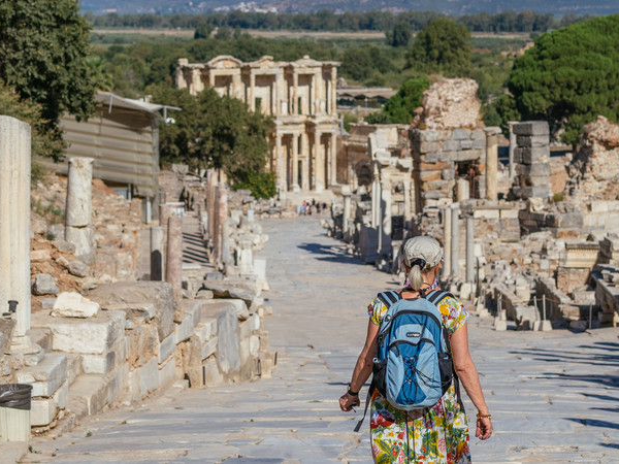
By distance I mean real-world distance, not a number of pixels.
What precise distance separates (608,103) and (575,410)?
6175cm

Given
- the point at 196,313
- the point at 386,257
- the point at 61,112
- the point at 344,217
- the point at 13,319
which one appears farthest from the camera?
the point at 344,217

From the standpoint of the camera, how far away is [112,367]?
29.5 ft

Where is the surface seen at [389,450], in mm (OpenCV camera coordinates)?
(377, 1028, 5269)

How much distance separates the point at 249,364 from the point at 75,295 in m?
4.68

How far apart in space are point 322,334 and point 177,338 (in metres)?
7.54

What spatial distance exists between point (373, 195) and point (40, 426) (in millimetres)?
29493

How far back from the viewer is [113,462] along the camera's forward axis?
21.7 feet

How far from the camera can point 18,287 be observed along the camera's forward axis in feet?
26.6

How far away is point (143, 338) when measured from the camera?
10007 mm

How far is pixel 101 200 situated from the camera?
90.5 feet

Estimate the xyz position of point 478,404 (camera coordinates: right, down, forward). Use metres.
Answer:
(0.80, 0.82, 5.32)

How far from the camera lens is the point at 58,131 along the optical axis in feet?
89.0

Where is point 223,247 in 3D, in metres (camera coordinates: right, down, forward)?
(-2.09, 0.39, 27.11)

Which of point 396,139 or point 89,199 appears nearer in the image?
point 89,199

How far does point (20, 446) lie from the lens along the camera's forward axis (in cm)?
687

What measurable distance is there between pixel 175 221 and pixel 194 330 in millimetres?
6678

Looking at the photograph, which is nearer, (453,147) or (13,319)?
(13,319)

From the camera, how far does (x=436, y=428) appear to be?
17.3 feet

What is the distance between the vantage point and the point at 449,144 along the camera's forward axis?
99.7 ft

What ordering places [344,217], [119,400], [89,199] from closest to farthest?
[119,400] < [89,199] < [344,217]

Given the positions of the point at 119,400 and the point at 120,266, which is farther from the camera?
the point at 120,266

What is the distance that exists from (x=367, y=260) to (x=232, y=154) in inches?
1087
